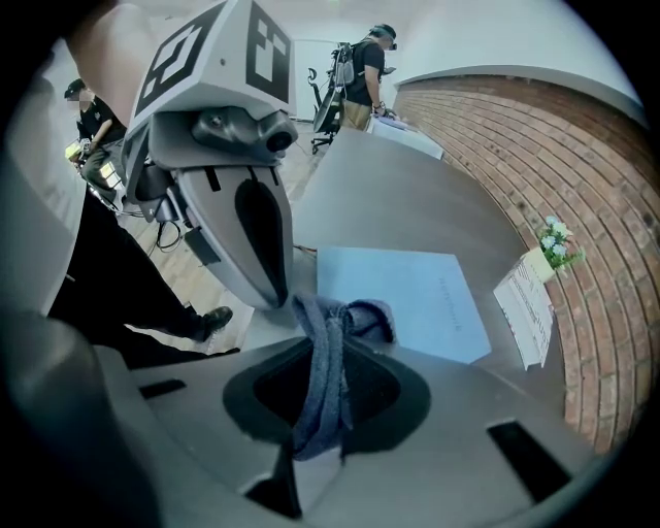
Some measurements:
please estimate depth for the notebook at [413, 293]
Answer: 16.2 centimeters
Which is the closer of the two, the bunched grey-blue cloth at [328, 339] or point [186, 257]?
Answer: the bunched grey-blue cloth at [328, 339]
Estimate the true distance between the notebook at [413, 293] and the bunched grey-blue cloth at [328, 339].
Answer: 11.7 centimeters
